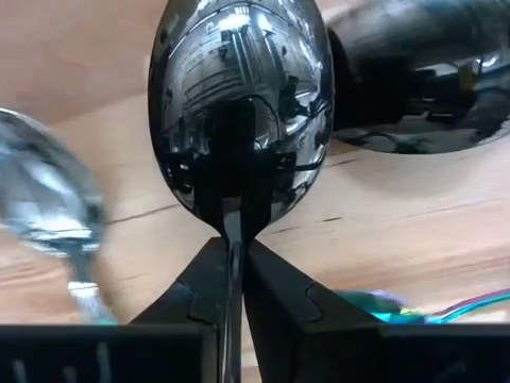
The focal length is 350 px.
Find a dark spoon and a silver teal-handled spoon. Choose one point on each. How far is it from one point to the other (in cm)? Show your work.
Dark spoon: pixel (241, 73), depth ≈ 7.8 cm
Silver teal-handled spoon: pixel (36, 185), depth ≈ 10.9 cm
Difference across the image ≈ 6.6 cm
Depth difference = 10.9 - 7.8 = 3.1 cm
Straight-line distance = √(difference across the image² + depth difference²) = √(6.6² + 3.1²) = 7.3 cm
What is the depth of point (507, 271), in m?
0.134
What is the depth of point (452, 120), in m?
0.090
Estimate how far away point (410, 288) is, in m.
0.138
